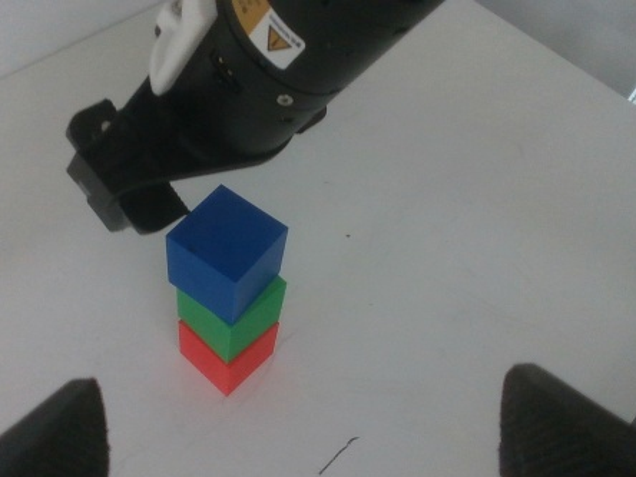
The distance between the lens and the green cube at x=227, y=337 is 403mm.
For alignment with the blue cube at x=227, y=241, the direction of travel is left.
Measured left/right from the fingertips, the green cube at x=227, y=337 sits 41mm left.
